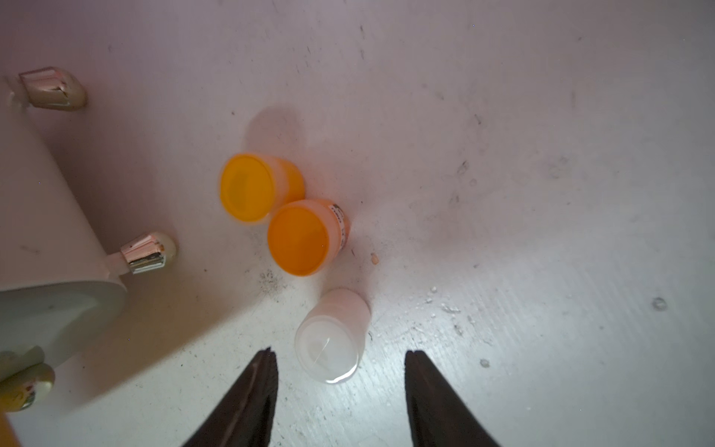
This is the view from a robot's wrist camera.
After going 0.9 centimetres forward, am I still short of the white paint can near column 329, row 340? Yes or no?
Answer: Yes.
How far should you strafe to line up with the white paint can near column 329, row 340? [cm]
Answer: Left: 0.8 centimetres.
